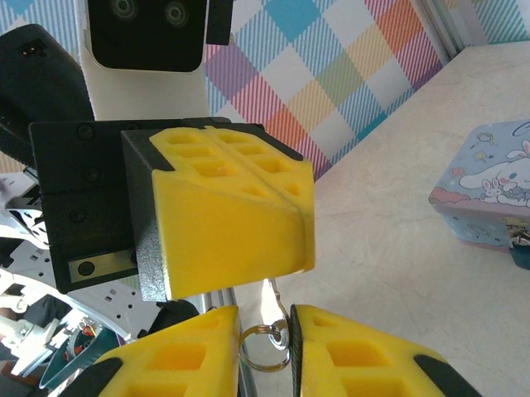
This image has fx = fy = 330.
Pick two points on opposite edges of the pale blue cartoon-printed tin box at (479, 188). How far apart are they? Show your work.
Real size ≈ 14.1 cm
Edges: (479, 126), (479, 245)
Apparent size = 245 - 126 = 119 px
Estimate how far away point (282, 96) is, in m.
0.71
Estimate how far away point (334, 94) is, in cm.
73.0
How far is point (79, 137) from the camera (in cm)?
11.2
